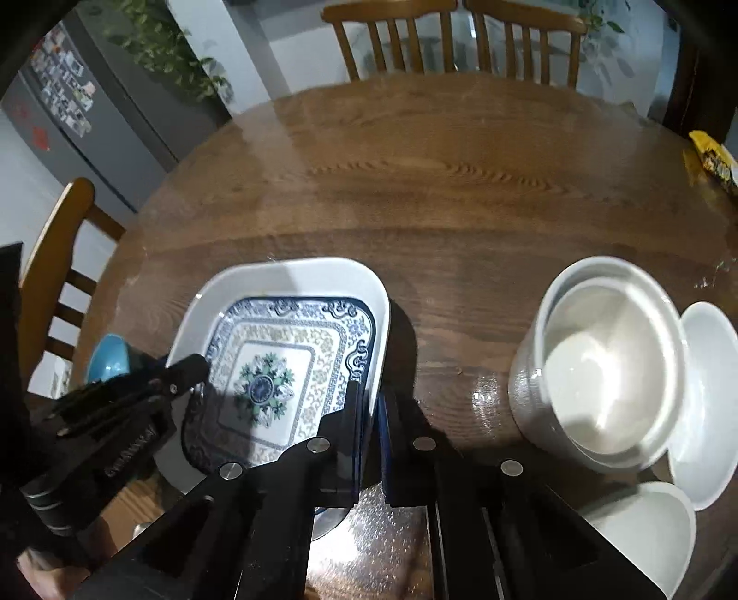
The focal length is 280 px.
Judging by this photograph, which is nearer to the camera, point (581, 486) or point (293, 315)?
point (581, 486)

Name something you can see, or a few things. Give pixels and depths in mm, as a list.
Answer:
- deep white bowl (608, 360): 117 mm

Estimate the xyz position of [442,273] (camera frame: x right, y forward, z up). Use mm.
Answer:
(47, 171, 26)

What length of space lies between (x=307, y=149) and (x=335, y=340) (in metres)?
0.222

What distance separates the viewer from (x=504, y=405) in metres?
0.133

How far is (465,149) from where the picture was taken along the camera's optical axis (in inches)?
8.47

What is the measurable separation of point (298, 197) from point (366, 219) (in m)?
0.075

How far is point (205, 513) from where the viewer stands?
0.173 ft

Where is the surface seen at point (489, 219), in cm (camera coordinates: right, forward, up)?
(8.7, 18.0, 6.8)

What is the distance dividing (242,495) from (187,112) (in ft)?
4.355

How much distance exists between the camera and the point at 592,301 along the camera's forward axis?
9.5 cm

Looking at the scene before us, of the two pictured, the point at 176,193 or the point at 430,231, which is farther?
the point at 176,193

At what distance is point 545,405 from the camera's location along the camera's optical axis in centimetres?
7.7

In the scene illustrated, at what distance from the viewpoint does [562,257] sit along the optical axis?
0.157 metres

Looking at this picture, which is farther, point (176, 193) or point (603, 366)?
point (176, 193)

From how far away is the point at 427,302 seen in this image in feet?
0.543

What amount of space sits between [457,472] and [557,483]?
0.098 m

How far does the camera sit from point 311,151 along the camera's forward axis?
26.0 cm
